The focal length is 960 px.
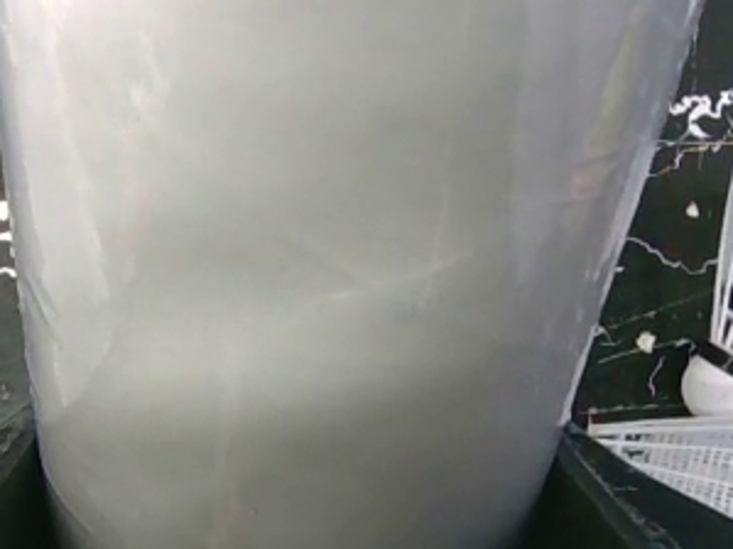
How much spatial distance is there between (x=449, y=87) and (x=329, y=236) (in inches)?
0.56

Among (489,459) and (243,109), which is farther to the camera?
(489,459)

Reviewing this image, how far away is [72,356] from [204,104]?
1.25 inches

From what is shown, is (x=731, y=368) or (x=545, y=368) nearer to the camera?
(x=545, y=368)

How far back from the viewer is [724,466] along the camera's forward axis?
280 millimetres

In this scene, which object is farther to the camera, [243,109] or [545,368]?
[545,368]

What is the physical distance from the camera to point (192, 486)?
88 millimetres

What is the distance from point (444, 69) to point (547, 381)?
1.51 inches

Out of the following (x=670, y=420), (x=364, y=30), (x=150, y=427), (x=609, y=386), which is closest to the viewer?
(x=364, y=30)

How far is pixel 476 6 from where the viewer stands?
0.065m

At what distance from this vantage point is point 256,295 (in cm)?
7.6

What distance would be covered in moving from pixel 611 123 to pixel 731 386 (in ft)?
0.835

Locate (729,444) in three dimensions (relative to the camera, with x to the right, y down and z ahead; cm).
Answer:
(10.5, 5.0, 28.5)

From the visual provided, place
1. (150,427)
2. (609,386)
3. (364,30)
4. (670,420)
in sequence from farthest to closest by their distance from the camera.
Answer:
(609,386), (670,420), (150,427), (364,30)

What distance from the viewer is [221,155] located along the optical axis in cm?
7.0

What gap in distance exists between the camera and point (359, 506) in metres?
0.089

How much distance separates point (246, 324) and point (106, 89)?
2.1 cm

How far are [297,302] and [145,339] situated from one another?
14 mm

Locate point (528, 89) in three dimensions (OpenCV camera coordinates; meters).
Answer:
(0.012, -0.013, 0.070)

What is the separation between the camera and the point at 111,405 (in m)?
0.087

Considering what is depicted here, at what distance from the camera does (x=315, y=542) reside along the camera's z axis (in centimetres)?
9.1

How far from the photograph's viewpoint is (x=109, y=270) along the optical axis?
0.258 feet

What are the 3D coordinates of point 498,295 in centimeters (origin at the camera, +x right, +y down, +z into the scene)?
(1.1, 0.2, 8.1)
